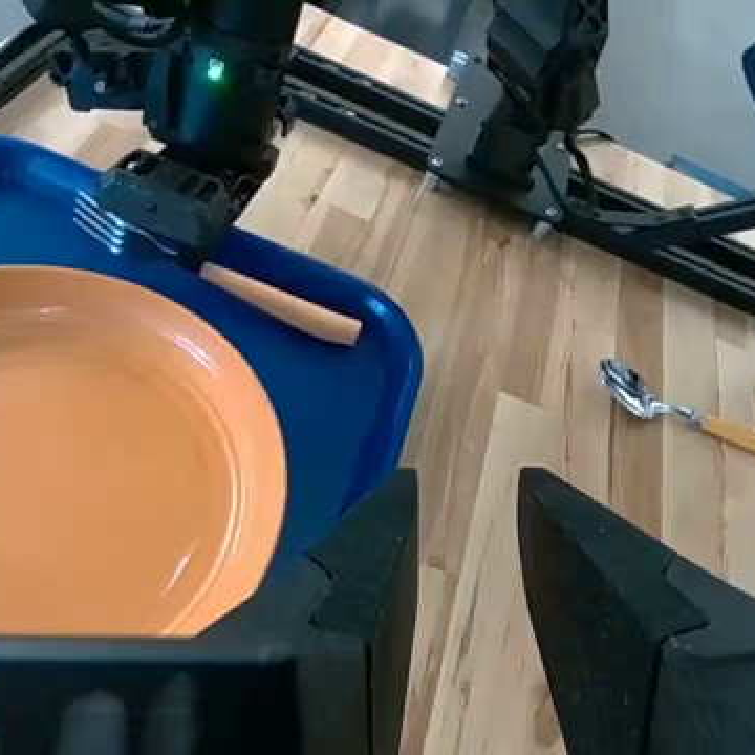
Prompt: Tell me whether the plate @ (15, 475) needs to go down or up in the image to reach the tan handle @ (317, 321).
Response: up

Prompt: The tan handle is the destination. Which way should the plate @ (15, 475) be pushed: left or right?
Response: right

Prompt: Along the gripper's pointing axis, does a displacement of 100 millimeters leave the fingertips short of the plane level with the plate @ (15, 475)? (yes/no)
Response: yes

